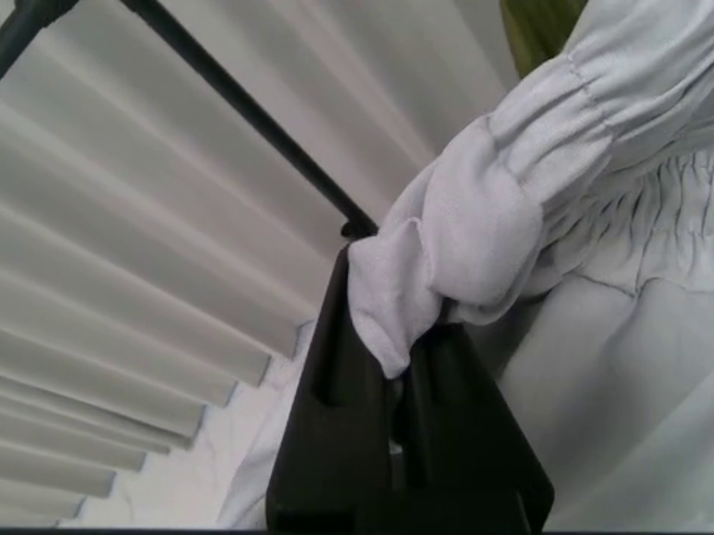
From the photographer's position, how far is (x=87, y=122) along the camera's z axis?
3.331ft

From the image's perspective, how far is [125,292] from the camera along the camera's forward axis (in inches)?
52.15

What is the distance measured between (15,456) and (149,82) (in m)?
1.48

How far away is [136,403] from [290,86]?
1.18m

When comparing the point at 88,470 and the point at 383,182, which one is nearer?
the point at 383,182

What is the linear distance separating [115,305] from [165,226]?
29.2 centimetres

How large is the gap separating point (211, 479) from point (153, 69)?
1286mm

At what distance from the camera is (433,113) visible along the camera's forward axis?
123.6 centimetres

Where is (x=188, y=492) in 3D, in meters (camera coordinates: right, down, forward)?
(-0.584, 0.780, 1.636)

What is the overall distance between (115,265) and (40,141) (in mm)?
351

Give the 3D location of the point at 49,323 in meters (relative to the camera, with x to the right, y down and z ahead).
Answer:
(-0.858, 0.156, 1.305)

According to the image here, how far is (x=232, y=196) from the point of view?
49.19 inches

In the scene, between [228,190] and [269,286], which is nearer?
[228,190]

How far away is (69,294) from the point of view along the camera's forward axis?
4.115 ft

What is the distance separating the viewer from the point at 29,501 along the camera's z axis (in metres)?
1.85

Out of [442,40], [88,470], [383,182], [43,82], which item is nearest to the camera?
[43,82]

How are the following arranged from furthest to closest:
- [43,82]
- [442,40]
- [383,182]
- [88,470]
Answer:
[88,470], [383,182], [442,40], [43,82]

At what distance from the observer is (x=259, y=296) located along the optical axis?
1.54 metres

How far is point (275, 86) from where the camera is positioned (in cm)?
109.5

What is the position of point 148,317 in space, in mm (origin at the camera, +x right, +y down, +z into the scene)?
(-619, 148, 1403)

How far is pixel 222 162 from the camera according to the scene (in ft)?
3.83

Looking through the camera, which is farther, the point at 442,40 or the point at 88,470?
the point at 88,470

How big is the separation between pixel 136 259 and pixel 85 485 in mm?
1198
